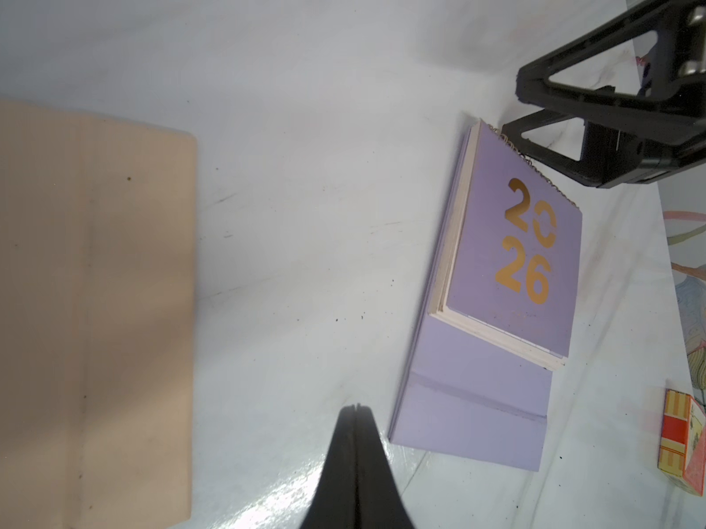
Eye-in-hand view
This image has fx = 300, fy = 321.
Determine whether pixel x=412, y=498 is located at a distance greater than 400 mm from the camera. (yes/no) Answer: No
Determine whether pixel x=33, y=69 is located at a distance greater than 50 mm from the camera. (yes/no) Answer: Yes
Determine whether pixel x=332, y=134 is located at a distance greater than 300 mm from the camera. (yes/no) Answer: No
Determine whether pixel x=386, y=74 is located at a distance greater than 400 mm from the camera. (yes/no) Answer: No
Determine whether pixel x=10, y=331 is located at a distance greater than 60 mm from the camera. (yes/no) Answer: Yes
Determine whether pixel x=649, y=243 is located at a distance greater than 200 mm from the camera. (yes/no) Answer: Yes
